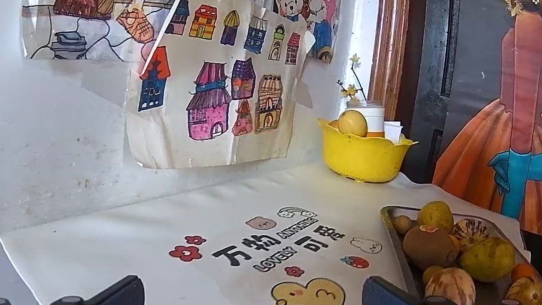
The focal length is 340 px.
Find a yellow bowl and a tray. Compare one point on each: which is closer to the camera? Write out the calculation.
Yellow bowl: pixel (371, 158), depth ≈ 62.5 cm
Tray: pixel (489, 293), depth ≈ 30.0 cm
Comparison: 30.0 < 62.5
Closer to the camera: tray
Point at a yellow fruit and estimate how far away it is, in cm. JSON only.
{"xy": [350, 122], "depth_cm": 60.4}
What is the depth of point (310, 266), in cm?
33.4
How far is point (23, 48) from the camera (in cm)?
24.9
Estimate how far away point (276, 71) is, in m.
0.569
